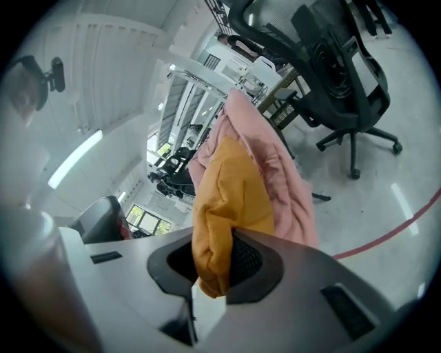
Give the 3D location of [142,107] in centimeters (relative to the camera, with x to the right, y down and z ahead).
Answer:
(-201.3, -169.1, 198.5)

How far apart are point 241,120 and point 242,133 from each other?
45 mm

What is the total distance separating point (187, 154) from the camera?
1175 millimetres

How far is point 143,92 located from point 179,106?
3.275 feet

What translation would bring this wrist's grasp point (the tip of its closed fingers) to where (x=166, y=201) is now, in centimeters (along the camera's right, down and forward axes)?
(-255.2, 119.5, 431.2)

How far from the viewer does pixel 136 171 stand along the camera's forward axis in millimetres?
3590

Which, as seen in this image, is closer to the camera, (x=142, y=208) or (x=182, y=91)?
(x=182, y=91)

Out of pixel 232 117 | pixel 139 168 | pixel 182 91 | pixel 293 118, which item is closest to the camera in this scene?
pixel 232 117

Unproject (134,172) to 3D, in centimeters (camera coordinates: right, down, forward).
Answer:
(-345.8, -6.1, 342.9)

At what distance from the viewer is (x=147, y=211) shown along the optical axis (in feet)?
12.874

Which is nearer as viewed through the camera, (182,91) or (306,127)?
(306,127)

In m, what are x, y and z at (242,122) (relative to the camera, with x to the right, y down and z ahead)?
(0.072, -0.173, 0.320)

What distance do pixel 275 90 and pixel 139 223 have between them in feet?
18.785

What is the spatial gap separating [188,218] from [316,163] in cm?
473.2

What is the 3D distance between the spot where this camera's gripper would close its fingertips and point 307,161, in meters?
1.129

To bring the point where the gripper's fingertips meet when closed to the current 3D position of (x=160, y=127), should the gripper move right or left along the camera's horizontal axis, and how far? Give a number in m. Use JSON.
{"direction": "left", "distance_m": 1.259}

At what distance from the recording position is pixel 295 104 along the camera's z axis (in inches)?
16.86

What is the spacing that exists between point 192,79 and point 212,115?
64.2 centimetres

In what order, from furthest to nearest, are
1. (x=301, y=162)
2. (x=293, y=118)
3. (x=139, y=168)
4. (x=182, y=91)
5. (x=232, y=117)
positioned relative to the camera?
1. (x=139, y=168)
2. (x=182, y=91)
3. (x=301, y=162)
4. (x=293, y=118)
5. (x=232, y=117)

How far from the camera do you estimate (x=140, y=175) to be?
13.462 ft

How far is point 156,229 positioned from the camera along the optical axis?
12.407 ft

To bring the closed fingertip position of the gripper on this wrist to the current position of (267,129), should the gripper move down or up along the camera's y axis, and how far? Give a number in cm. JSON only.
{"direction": "up", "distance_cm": 17.6}

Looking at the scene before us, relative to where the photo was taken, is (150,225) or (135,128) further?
(150,225)

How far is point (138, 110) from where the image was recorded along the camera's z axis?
198.6cm

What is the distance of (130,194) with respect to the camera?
3.834 metres

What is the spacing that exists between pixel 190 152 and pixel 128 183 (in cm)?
399.9

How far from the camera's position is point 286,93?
1.359ft
